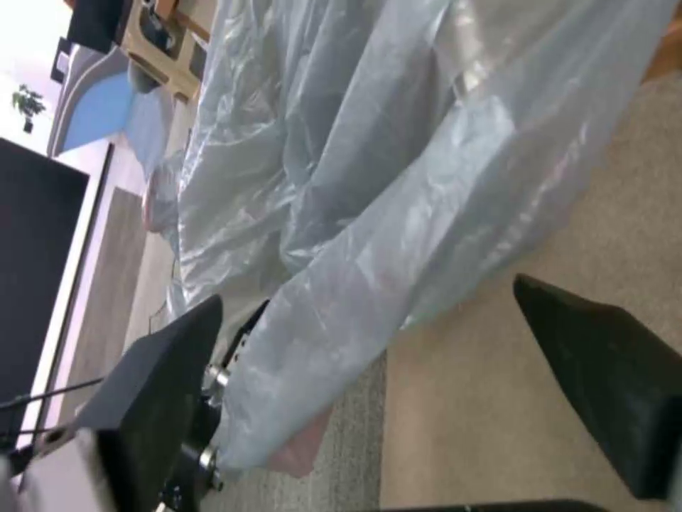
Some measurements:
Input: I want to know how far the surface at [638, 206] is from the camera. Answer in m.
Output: 0.368
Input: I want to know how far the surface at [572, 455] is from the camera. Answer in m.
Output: 0.357
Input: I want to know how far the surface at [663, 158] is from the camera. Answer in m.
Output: 0.360
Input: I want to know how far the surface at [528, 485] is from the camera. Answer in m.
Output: 0.380
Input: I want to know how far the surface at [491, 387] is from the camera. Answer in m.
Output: 0.433
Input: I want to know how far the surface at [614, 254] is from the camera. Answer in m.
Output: 0.375
